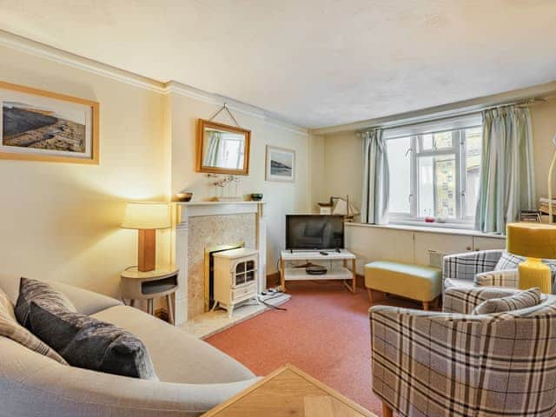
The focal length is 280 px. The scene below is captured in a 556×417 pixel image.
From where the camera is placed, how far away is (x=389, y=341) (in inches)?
53.5

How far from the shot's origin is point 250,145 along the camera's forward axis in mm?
3588

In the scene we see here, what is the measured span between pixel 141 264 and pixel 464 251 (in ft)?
11.2

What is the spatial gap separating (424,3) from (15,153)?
113 inches

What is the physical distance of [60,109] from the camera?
2.25 meters

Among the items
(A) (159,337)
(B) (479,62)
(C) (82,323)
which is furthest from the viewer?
(B) (479,62)

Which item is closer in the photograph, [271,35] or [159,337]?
[159,337]

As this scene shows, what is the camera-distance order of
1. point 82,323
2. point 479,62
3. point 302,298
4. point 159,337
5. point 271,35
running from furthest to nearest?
point 302,298 > point 479,62 > point 271,35 > point 159,337 > point 82,323

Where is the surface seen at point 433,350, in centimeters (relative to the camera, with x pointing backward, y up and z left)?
(-121, -60, -66)

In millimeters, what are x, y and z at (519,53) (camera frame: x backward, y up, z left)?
(-2186, 1190, -1850)

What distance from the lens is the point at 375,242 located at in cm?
397

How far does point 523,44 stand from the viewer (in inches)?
81.2

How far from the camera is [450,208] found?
3.76 meters

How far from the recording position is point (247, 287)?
314cm

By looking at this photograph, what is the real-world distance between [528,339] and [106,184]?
294 cm

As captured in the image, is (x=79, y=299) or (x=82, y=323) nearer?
(x=82, y=323)

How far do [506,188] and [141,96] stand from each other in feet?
12.8

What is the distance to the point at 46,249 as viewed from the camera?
2197 millimetres

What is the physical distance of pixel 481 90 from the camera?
2.95m

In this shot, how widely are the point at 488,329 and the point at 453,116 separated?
3.24m

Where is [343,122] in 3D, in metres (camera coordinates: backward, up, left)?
(-4.21, 1.28, -0.97)

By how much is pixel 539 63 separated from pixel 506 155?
1017 millimetres

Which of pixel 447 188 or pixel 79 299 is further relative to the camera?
pixel 447 188
